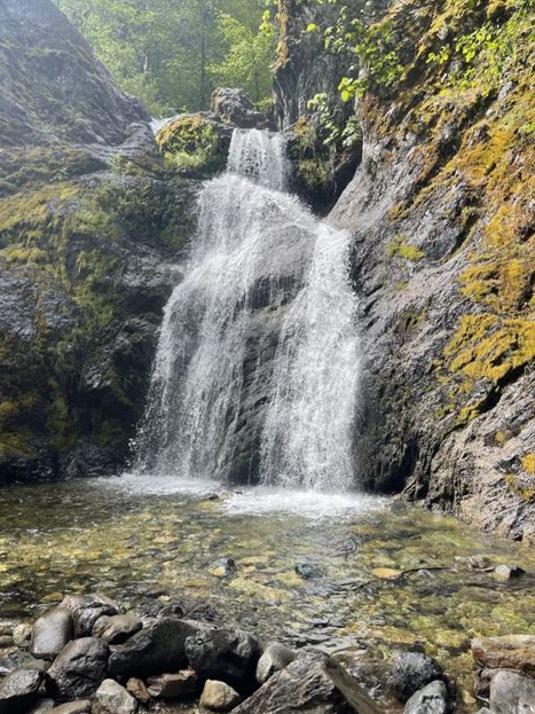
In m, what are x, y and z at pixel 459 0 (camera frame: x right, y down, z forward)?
(4.23, -7.84, 10.74)

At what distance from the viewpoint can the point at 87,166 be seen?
17.6 m

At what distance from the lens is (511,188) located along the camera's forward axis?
842 centimetres

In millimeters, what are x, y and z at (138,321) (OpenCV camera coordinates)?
(-3618, -993, 13609)

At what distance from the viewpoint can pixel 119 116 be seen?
2308 centimetres

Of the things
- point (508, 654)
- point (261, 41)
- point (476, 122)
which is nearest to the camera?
point (508, 654)

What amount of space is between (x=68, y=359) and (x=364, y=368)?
25.2ft

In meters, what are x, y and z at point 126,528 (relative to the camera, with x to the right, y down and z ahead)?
(-1.94, 2.37, 6.69)

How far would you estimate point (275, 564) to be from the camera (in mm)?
5242

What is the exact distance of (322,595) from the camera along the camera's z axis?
444cm

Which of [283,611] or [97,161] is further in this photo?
[97,161]

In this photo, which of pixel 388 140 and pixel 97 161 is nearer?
pixel 388 140

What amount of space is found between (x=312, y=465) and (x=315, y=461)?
4.4 inches

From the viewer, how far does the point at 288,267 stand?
41.7 feet

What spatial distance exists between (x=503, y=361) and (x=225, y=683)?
19.0 ft

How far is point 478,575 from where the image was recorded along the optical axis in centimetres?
474

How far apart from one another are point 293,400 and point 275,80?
17209mm

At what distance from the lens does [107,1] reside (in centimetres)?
3667

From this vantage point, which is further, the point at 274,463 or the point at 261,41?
the point at 261,41

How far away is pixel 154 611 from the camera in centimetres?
411

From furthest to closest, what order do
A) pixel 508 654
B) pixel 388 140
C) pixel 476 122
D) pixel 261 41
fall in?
pixel 261 41, pixel 388 140, pixel 476 122, pixel 508 654

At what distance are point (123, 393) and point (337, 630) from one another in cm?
989

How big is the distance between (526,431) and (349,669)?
4249 mm
